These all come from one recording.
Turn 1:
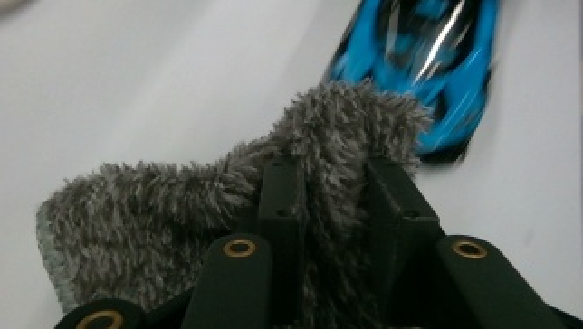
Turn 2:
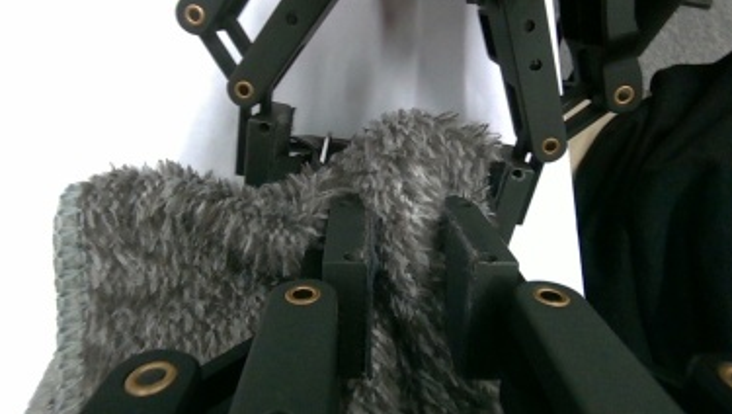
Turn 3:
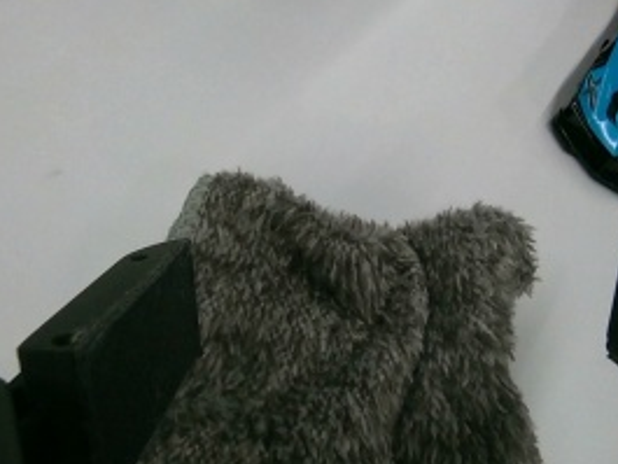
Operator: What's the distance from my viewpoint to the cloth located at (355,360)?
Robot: Relative to the camera, the cloth located at (355,360) sits at a depth of 13.1cm.
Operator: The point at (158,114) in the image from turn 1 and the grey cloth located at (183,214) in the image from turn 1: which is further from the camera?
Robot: Between the point at (158,114) in the image from turn 1 and the grey cloth located at (183,214) in the image from turn 1, the more distant from the lens is the point at (158,114) in the image from turn 1.
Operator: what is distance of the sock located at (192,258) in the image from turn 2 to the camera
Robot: In camera coordinates, the sock located at (192,258) in the image from turn 2 has a depth of 9.8cm.
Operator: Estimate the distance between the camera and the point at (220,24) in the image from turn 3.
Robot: Looking through the camera, the point at (220,24) in the image from turn 3 is about 23.5cm away.
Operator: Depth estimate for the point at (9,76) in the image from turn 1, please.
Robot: The scene depth at the point at (9,76) in the image from turn 1 is 19.9cm.
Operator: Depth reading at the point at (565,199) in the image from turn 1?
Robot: The point at (565,199) in the image from turn 1 has a depth from the camera of 16.5cm.
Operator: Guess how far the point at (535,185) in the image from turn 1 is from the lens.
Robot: From where the picture was taken, the point at (535,185) in the image from turn 1 is about 16.9cm away.
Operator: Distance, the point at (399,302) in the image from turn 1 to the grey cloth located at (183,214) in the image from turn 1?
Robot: The estimated distance from the grey cloth located at (183,214) in the image from turn 1 to the point at (399,302) in the image from turn 1 is 5.1cm.
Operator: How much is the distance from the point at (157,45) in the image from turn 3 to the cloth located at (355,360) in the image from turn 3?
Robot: The real-world distance between the point at (157,45) in the image from turn 3 and the cloth located at (355,360) in the image from turn 3 is approximately 16.9cm.
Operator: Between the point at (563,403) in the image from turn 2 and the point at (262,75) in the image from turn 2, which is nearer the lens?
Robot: Of the point at (262,75) in the image from turn 2 and the point at (563,403) in the image from turn 2, nearest the camera position is the point at (563,403) in the image from turn 2.
